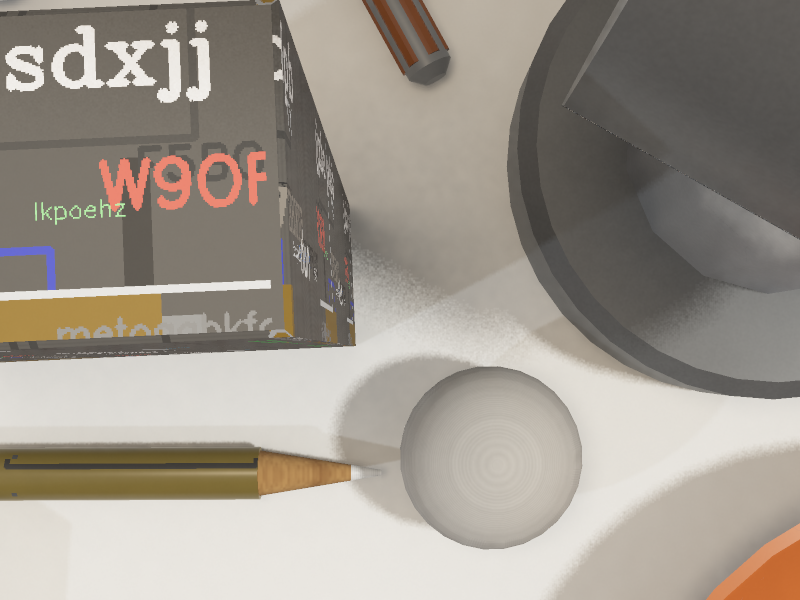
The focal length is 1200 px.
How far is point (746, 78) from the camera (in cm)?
13.5
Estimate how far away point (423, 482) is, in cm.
26.9
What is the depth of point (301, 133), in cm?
15.1
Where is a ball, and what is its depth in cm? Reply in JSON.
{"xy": [491, 457], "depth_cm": 26.2}
